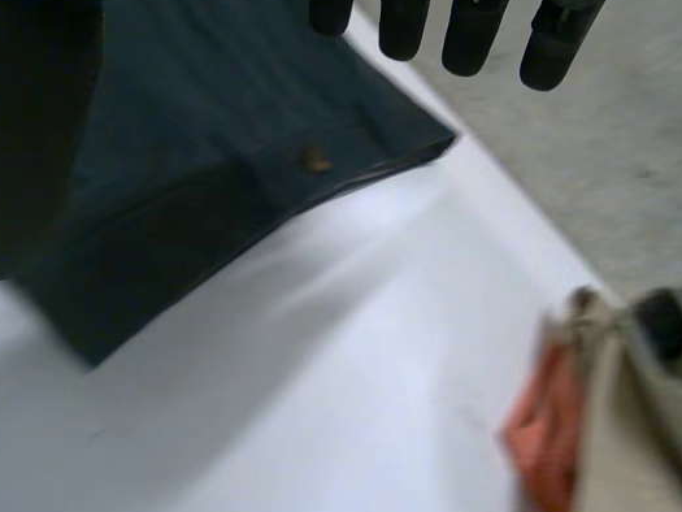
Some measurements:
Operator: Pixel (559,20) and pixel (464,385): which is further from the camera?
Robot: Pixel (464,385)
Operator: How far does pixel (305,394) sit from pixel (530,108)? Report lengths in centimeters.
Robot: 48.6 centimeters
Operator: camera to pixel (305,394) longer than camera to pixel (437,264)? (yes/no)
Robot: No
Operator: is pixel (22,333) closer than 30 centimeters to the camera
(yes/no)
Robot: Yes
